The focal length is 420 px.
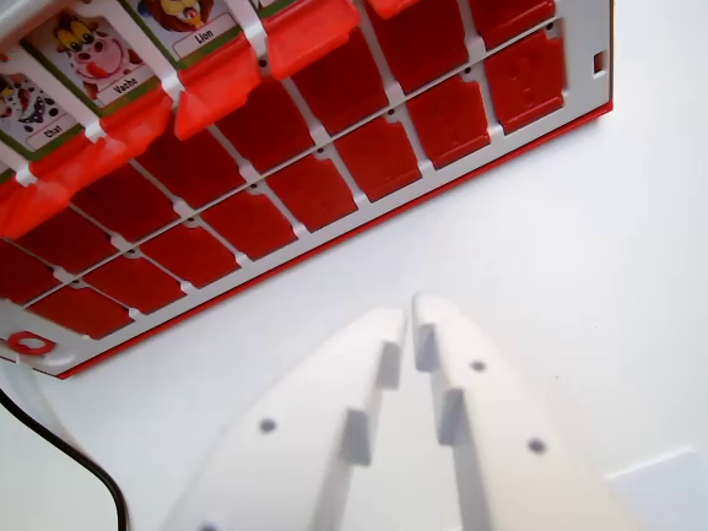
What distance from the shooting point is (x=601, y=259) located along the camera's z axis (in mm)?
184

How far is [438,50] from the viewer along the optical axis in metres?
0.145

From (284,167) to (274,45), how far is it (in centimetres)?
5.0

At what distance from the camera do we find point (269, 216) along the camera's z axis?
18.4cm

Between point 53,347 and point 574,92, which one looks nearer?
point 574,92

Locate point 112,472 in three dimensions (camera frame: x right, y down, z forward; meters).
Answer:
(-0.136, 0.117, 0.245)

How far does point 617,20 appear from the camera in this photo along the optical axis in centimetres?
18.1

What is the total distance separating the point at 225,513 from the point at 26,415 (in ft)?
0.841

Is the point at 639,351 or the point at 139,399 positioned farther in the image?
the point at 139,399

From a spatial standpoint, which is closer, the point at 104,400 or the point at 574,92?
the point at 574,92

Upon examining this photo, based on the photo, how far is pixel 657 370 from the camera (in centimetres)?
18.0

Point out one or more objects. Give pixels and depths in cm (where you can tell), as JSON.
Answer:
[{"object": "red flap board", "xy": [339, 178], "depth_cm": 17.6}, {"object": "black-and-white animal card", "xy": [17, 106], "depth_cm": 13.8}, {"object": "cow card", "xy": [93, 58], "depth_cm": 13.3}, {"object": "black cable", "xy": [69, 453]}, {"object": "white table", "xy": [659, 302], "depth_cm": 17.9}, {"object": "lion card", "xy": [183, 9], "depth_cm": 12.8}]

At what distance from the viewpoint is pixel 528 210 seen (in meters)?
0.191

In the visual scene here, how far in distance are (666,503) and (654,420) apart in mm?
38

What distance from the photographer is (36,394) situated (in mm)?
255

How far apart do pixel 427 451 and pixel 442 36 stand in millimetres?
190

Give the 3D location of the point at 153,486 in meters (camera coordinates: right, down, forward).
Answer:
(-0.109, 0.121, 0.238)

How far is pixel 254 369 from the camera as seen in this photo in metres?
0.223
